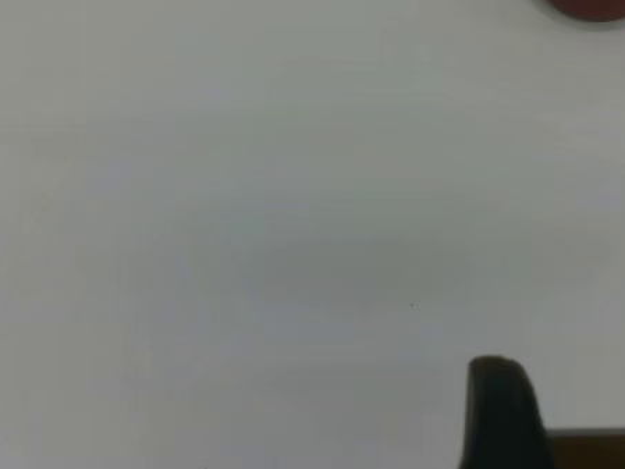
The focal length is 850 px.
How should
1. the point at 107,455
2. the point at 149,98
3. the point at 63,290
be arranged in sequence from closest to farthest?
the point at 107,455
the point at 63,290
the point at 149,98

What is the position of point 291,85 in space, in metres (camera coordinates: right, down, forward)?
(-0.013, -0.096, 0.548)

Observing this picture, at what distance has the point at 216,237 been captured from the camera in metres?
0.509

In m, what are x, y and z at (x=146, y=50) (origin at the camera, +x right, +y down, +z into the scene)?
(-0.107, -0.120, 0.563)

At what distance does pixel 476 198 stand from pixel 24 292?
0.883ft

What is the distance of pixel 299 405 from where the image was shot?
0.467m

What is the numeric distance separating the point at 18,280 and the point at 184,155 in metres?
0.120

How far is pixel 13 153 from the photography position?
1.768ft

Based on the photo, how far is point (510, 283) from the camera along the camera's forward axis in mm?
487

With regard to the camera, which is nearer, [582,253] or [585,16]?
[582,253]

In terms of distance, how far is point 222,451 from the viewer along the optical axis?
0.460m

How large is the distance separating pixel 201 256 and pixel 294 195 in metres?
0.067

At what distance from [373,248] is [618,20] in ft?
0.754

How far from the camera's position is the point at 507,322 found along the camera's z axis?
1.570 feet

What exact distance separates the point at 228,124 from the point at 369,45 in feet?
0.352

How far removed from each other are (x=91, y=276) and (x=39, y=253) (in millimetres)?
35

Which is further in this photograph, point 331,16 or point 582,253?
point 331,16

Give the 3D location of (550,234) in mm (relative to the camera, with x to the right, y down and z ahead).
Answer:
(141, 0, 498)

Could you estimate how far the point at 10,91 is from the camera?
0.557 meters

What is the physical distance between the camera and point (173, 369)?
1.572 ft

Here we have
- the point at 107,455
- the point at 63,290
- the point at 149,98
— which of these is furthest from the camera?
the point at 149,98

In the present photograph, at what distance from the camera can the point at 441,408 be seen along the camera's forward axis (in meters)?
0.462

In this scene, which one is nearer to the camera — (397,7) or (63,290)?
(63,290)
